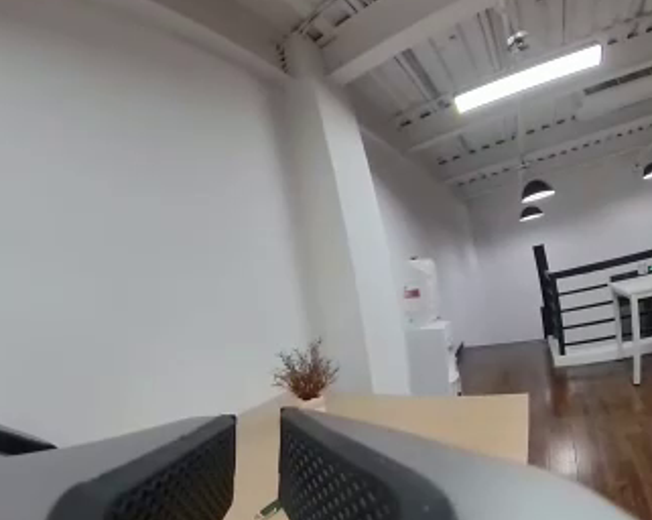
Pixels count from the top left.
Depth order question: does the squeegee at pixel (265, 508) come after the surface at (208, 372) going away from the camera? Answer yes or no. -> no
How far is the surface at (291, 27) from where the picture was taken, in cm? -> It's 176.5 centimeters away.
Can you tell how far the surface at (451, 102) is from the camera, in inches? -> About 122.6 inches from the camera.
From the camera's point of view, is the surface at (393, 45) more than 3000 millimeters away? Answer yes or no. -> no
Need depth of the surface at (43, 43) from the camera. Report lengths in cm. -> It's 65.3 centimeters away.
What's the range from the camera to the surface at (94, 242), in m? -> Roughly 0.798 meters.
